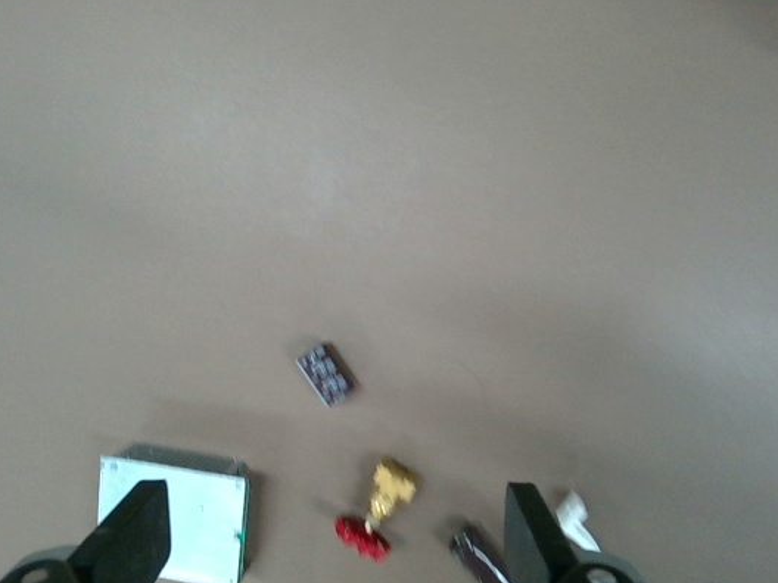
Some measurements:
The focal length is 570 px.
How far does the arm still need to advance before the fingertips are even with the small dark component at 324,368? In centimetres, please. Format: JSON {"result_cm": 30.1}
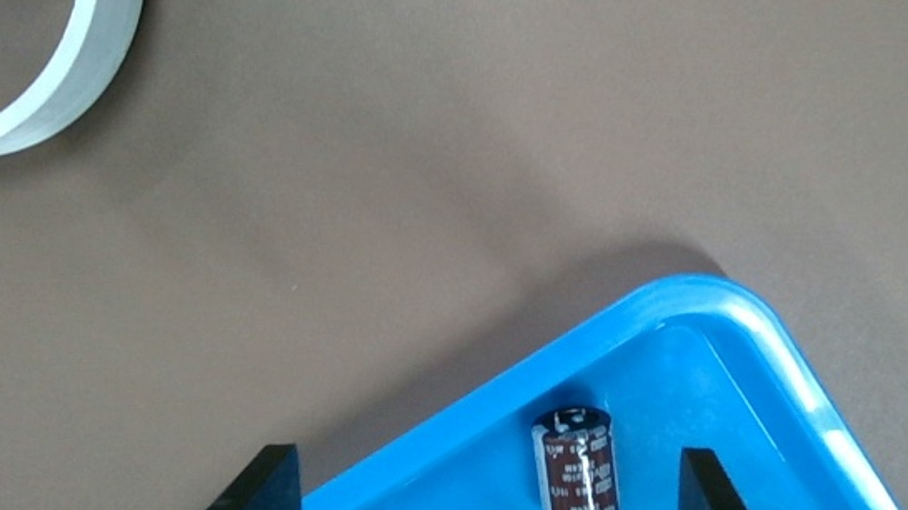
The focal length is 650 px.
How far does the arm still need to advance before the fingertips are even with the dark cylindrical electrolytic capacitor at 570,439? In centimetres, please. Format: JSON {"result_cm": 6.3}
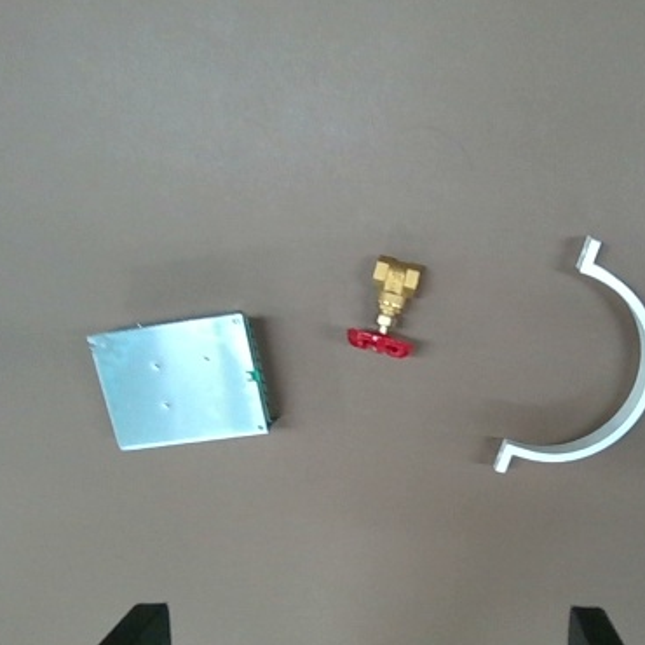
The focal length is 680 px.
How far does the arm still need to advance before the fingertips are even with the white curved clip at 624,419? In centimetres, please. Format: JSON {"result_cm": 37.7}
